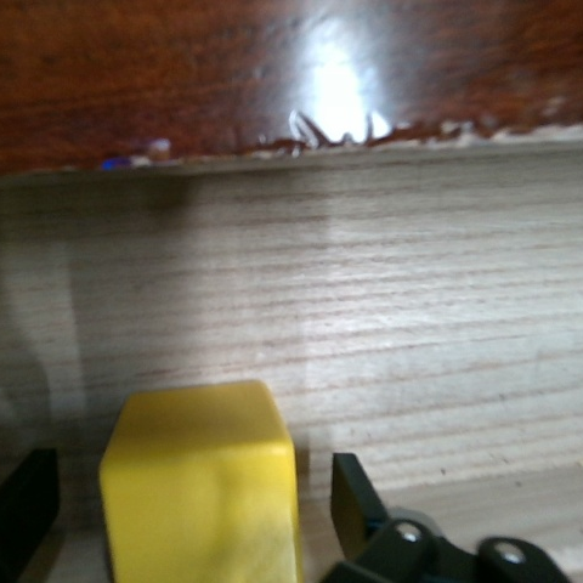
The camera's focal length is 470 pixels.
(1) The yellow block: nearer than 3 centimetres to the end effector's fingertips?
Solution: no
